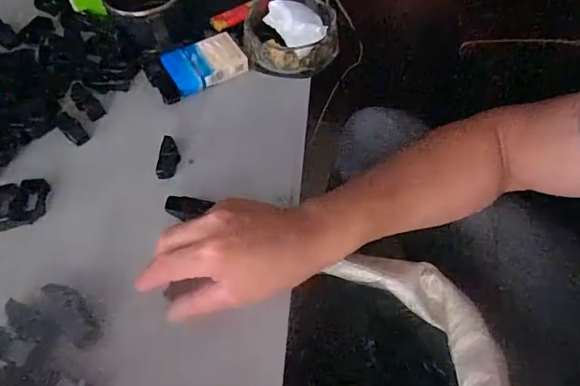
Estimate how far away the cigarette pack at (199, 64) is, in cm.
54.7
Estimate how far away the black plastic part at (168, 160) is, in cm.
47.8
